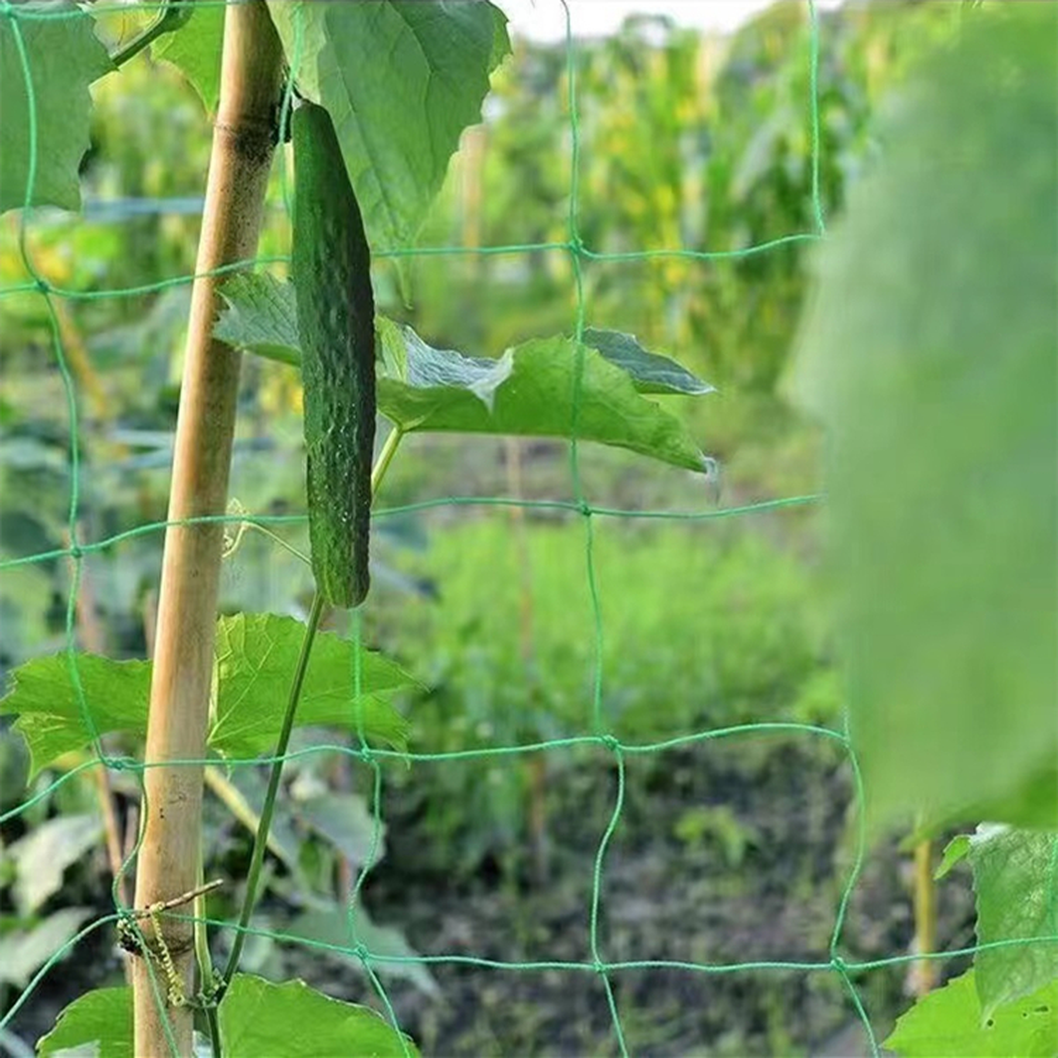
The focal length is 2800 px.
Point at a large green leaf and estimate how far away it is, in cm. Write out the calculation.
Pixel: (497, 385)
Edges: (217, 322), (704, 457)
Span in pixels = sqrt((704 - 217)**2 + (457 - 322)**2) = 505 px
Real span ~ 20.8 cm
Distance from the camera = focal length * real span / span in pixels = 2800 * 20.8 / 505 = 115.3 cm
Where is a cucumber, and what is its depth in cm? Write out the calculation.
Pixel: (333, 356)
Edges: (316, 106), (346, 605)
Span in pixels = sqrt((346 - 316)**2 + (605 - 106)**2) = 500 px
Real span ~ 19.6 cm
Distance from the camera = focal length * real span / span in pixels = 2800 * 19.6 / 500 = 109.8 cm
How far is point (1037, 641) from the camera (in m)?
0.738
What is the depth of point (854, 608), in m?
0.743
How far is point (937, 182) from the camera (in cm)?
76.1
